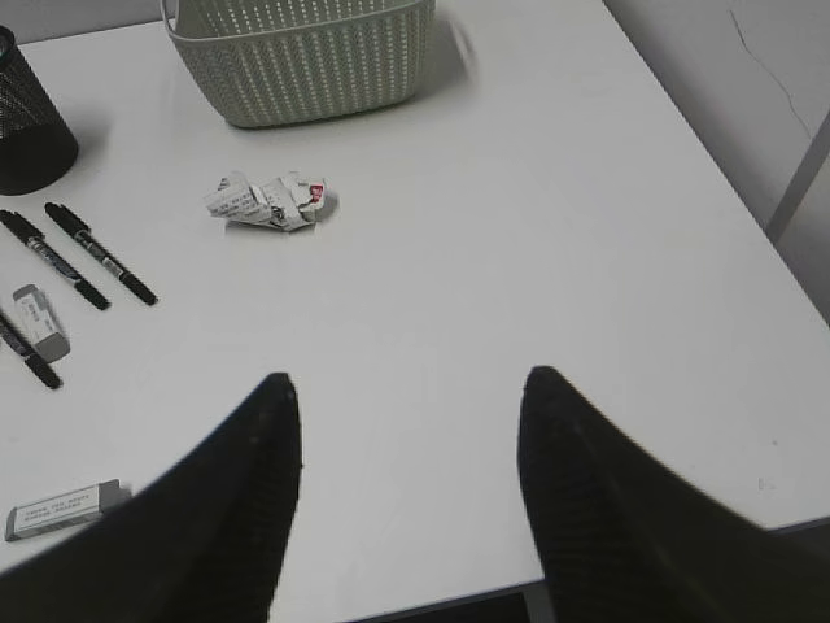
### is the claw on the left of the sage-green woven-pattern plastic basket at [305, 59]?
no

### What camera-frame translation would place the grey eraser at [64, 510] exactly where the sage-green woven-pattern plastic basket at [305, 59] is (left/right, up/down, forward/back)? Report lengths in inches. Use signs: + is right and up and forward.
(3.9, 10.8, 5.1)

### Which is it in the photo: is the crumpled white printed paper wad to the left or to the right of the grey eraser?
right

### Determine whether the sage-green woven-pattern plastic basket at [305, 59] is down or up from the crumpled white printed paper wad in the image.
up

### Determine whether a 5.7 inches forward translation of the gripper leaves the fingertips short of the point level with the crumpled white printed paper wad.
yes

